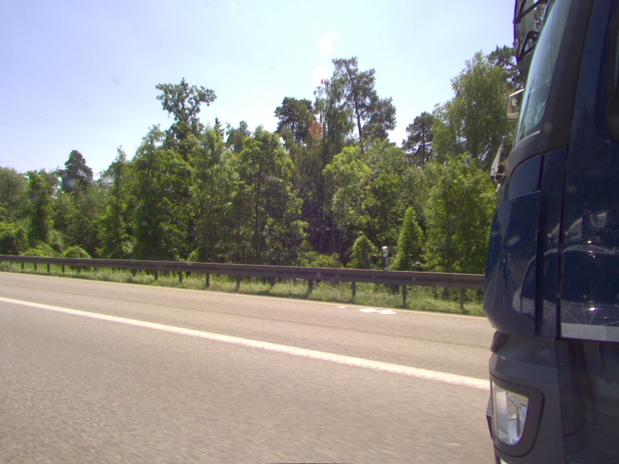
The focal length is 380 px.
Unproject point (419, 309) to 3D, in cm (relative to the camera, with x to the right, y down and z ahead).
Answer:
(245, 166, 848)

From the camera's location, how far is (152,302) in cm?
943

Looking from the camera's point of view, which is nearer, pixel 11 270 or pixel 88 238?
pixel 11 270

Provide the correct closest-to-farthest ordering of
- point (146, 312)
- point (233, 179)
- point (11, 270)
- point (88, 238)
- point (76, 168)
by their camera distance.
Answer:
point (146, 312) < point (11, 270) < point (233, 179) < point (88, 238) < point (76, 168)

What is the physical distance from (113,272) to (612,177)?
16445 millimetres

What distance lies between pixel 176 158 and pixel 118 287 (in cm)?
2128

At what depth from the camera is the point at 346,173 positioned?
21.9 meters

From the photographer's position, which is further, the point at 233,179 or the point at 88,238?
the point at 88,238

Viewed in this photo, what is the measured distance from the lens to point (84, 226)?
47.6 metres

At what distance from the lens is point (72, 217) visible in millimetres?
50125

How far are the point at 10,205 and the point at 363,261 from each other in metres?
57.6

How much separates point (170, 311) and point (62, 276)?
424 inches

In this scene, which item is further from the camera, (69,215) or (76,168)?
(76,168)

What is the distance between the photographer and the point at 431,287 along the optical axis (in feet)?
27.9

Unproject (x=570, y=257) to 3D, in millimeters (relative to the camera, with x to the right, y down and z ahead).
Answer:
(931, 87, 1362)

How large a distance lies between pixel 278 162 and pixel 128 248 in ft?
56.2

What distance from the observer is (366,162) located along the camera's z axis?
93.7ft

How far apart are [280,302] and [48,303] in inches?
223

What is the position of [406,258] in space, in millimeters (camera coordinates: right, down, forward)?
(5065, 1320, 19896)

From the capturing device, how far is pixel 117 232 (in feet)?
107

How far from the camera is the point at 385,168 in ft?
88.2

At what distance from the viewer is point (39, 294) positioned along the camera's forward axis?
10.5 metres

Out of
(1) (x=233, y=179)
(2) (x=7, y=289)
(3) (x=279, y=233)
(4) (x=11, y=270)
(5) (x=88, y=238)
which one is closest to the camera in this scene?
(2) (x=7, y=289)
